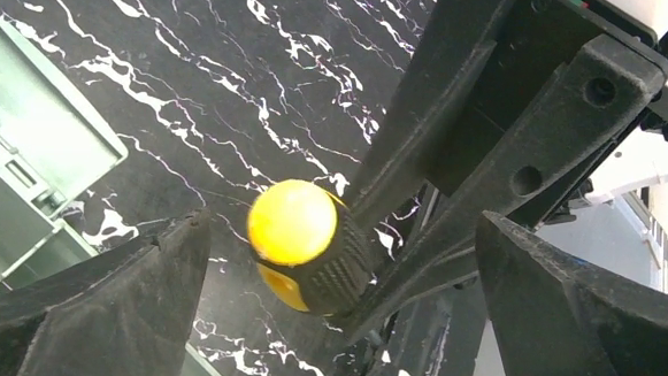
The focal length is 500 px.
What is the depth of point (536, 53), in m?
0.155
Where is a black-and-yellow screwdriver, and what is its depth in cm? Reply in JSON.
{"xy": [308, 240], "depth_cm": 11.3}
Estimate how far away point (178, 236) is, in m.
0.123
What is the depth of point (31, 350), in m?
0.066
